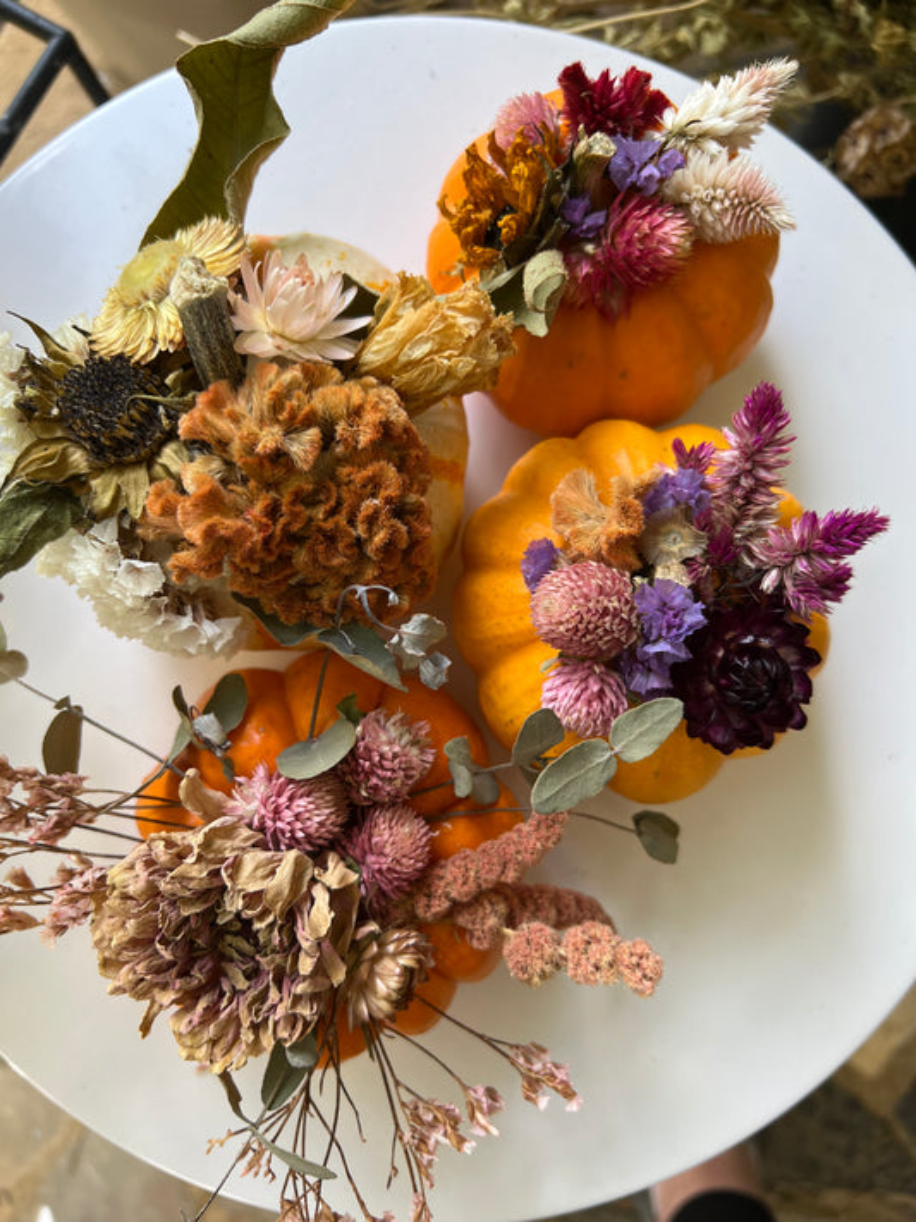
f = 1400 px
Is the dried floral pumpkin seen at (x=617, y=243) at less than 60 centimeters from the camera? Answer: Yes.
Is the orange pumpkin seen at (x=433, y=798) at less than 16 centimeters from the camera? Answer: No.
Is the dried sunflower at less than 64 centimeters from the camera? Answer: Yes.
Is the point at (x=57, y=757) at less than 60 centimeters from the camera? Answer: Yes.
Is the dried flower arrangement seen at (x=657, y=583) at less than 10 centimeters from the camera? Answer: No.
